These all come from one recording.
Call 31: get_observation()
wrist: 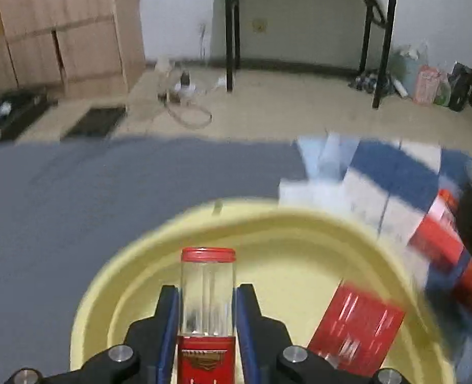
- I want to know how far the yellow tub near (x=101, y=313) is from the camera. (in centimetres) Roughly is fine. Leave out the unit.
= 20
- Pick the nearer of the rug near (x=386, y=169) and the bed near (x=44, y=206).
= bed
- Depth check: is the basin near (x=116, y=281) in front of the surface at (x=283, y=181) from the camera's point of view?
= yes
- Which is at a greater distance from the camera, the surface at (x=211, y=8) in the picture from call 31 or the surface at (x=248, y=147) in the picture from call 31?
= surface at (x=211, y=8) in the picture from call 31
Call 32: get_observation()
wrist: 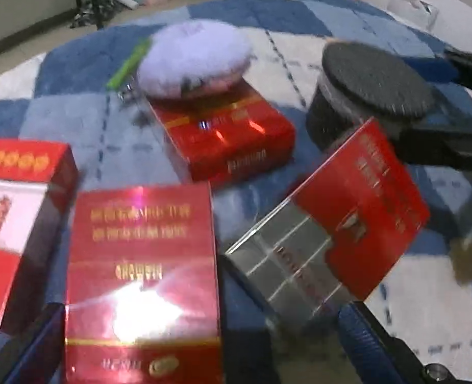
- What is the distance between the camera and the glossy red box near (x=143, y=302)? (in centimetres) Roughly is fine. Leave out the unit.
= 9
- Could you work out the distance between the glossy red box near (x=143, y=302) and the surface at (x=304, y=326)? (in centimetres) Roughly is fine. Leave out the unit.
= 6
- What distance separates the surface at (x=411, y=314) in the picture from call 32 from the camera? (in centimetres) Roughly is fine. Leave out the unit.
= 12
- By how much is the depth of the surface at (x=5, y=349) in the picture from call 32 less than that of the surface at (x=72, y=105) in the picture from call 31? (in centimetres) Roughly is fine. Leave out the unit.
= 143
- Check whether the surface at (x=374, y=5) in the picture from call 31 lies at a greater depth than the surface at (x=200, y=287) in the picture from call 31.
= yes
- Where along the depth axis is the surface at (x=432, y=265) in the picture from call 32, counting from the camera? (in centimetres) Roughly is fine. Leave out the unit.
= 14
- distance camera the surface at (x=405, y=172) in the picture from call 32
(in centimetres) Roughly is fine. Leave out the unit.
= 12
